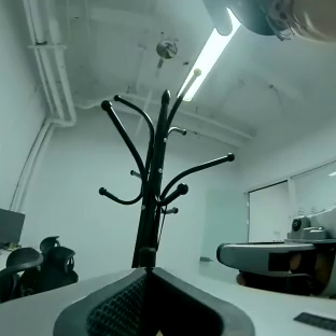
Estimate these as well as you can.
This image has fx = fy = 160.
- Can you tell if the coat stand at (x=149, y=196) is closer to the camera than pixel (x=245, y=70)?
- Yep
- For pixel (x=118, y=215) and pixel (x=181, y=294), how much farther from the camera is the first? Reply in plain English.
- The gap is 2.30 m.
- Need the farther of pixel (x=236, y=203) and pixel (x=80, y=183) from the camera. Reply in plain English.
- My answer is pixel (x=236, y=203).
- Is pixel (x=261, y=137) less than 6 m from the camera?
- Yep
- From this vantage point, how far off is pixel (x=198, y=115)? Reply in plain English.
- It's about 3.08 m away.
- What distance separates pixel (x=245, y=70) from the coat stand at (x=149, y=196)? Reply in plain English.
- Straight line: 2.72 m.
